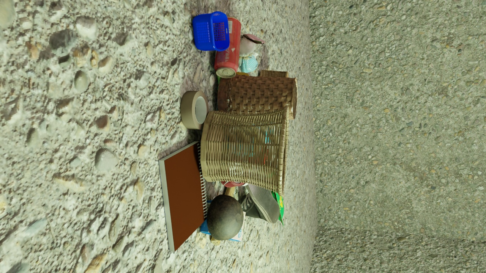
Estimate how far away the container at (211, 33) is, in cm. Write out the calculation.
Endpoints: (217, 11), (217, 51)
Real size ≈ 10.1 cm
Size in the image = 51 − 11 = 40 px
Focal length ≈ 350 px
Depth = focal length × real size ÷ size in the image = 350 × 10.1 ÷ 40 = 88.4 cm
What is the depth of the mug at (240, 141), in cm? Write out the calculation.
Endpoints: (226, 136), (259, 137)
Real size ≈ 9.9 cm
Size in the image = √((259 − 226)² + (137 − 136)²) = 33 px
Depth = focal length × real size ÷ size in the image = 350 × 9.9 ÷ 33 = 105.0 cm
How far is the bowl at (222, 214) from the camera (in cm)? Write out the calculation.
Endpoints: (224, 194), (224, 240)
Real size ≈ 12.2 cm
Size in the image = 240 − 194 = 46 px
Depth = focal length × real size ÷ size in the image = 350 × 12.2 ÷ 46 = 92.8 cm
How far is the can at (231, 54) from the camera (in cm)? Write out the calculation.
Endpoints: (231, 17), (225, 78)
Real size ≈ 17.2 cm
Size in the image = √((231 − 225)² + (78 − 17)²) = 61 px
Depth = focal length × real size ÷ size in the image = 350 × 17.2 ÷ 61 = 98.7 cm
